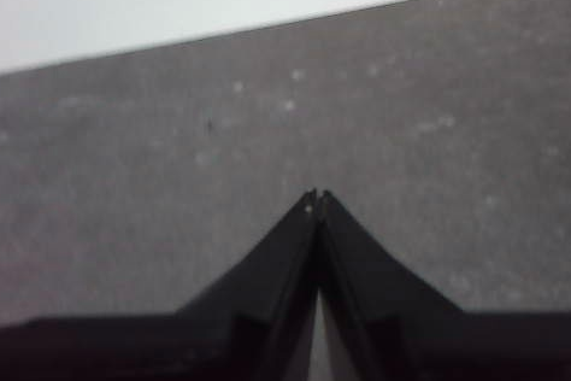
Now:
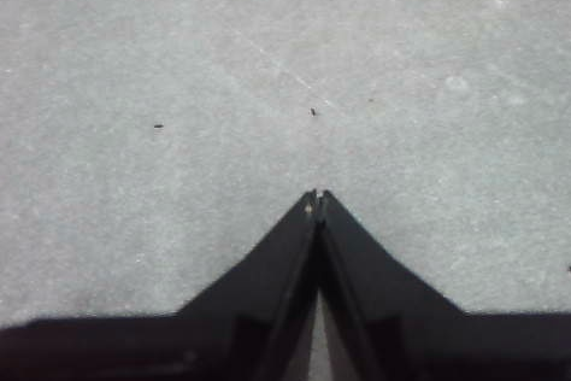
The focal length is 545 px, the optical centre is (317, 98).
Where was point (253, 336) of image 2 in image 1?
on the gripper
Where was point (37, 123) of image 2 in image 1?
hidden
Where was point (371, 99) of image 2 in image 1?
hidden
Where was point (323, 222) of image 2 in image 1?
on the gripper
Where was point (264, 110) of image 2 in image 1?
hidden
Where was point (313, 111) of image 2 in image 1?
hidden
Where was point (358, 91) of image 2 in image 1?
hidden
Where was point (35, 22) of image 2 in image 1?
[86, 250]
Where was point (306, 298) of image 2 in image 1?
on the gripper
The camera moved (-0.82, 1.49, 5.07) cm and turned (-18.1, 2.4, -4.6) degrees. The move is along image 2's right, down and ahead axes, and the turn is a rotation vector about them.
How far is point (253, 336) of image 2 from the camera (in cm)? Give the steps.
In image 1: it moves with the camera, so can't triangulate
Depth ~ 6.4 cm
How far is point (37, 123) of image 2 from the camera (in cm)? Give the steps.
In image 1: hidden, so can't triangulate
Depth ~ 26.0 cm
